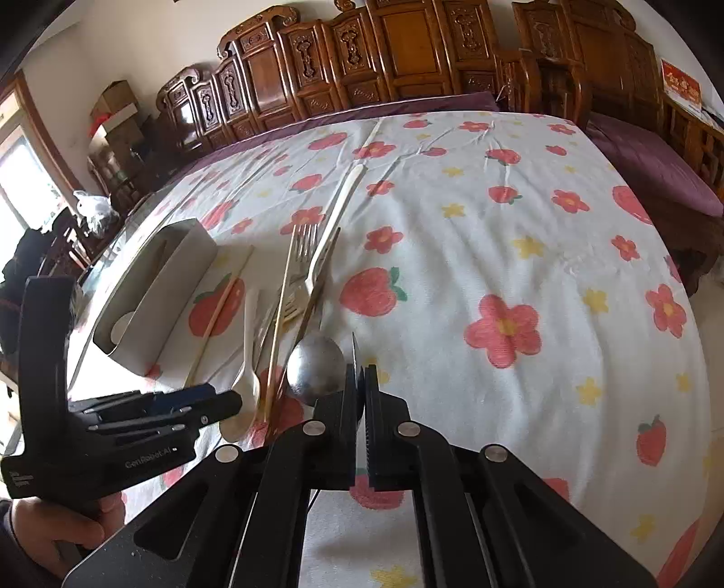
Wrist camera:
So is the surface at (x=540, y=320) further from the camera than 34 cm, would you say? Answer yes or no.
no
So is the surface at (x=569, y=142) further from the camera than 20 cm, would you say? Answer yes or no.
yes
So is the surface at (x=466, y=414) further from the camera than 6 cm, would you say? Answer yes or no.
yes
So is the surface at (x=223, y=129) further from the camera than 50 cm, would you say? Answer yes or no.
yes
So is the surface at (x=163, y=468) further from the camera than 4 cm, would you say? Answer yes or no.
yes
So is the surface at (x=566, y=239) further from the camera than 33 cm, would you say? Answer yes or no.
no
